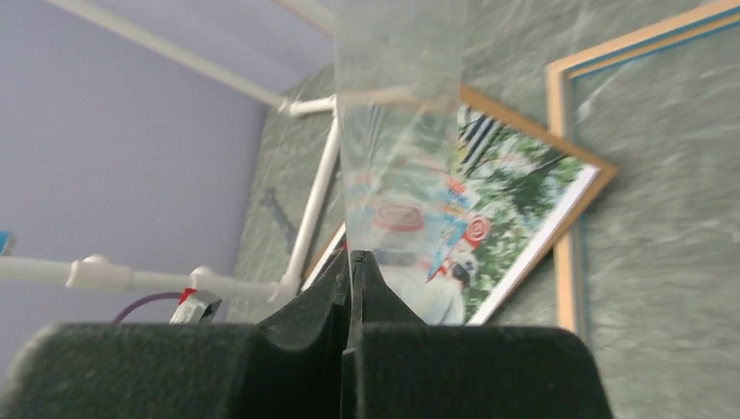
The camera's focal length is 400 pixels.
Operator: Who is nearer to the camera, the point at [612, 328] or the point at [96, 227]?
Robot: the point at [612, 328]
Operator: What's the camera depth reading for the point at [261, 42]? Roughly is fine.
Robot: about 81 cm
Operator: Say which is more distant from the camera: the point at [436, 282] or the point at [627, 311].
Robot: the point at [436, 282]
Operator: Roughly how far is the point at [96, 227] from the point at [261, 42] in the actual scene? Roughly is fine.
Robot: about 48 cm
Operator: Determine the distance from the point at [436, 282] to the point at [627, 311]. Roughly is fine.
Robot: about 20 cm
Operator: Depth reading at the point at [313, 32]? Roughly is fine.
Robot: about 77 cm
